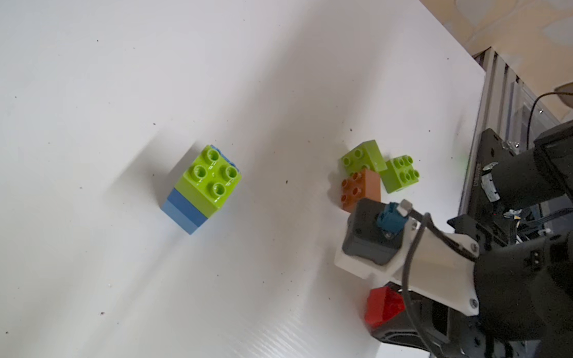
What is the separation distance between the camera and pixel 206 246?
26.3 centimetres

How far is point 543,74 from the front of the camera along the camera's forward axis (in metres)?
0.735

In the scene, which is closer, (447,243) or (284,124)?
(447,243)

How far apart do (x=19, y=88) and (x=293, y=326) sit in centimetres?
27.2

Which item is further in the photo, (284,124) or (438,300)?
(284,124)

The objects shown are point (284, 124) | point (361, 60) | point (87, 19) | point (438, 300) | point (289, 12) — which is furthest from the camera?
point (361, 60)

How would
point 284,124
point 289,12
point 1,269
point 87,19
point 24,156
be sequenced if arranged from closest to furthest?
point 1,269 → point 24,156 → point 87,19 → point 284,124 → point 289,12

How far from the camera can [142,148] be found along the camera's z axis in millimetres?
265

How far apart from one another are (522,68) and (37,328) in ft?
2.735

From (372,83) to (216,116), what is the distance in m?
0.238

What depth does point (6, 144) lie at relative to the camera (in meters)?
0.207

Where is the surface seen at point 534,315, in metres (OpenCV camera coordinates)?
(0.147, 0.080, 0.236)

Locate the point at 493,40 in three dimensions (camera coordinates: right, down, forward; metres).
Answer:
(0.351, -0.221, 0.726)

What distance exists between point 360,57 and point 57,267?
420 millimetres

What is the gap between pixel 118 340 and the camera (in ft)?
0.660

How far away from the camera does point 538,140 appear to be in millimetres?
475

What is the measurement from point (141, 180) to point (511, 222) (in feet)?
1.541

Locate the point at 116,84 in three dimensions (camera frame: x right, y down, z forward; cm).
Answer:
(-14.1, -7.3, 27.3)

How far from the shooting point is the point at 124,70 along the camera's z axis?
282mm

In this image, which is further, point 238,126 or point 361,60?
point 361,60

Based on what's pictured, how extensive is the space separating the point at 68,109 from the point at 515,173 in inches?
19.64

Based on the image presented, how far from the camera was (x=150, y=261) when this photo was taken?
0.764ft

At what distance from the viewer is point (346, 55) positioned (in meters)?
0.469
